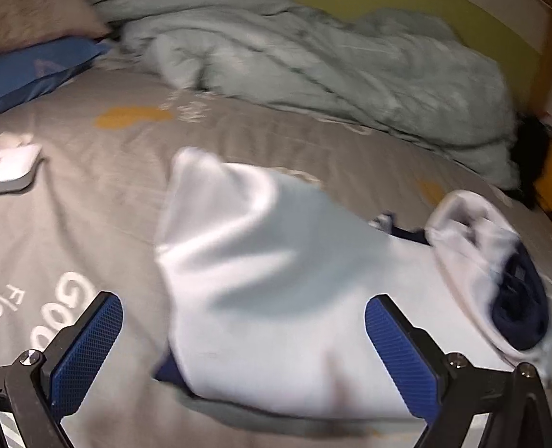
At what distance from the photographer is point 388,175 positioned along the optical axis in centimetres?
49.3

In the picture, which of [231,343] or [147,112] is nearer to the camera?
[231,343]

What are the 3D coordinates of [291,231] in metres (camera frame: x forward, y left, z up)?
(0.190, -0.010, -0.005)

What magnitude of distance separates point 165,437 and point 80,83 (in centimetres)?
70.5

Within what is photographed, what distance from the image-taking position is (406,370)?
0.08 meters

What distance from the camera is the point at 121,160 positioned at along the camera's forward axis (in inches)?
12.72

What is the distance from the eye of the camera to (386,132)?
2.160 feet

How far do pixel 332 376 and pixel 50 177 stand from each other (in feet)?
1.10

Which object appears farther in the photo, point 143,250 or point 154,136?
point 154,136

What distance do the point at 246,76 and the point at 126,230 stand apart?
0.45m

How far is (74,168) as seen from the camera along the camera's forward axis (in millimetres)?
286

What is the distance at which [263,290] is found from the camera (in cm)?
17.5

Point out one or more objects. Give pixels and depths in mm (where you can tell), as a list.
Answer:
- grey bed sheet (2, 255): 169 mm
- crumpled grey duvet (315, 68): 553 mm
- navy collar (519, 303)
- white garment (267, 274): 177 mm

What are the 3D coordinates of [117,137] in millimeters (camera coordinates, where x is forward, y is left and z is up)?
(365, 225, 124)

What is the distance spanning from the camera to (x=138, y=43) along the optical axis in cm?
56.2

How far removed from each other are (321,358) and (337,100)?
56.2 centimetres

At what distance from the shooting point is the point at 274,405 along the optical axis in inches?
5.74

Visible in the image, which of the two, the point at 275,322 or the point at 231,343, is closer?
the point at 231,343
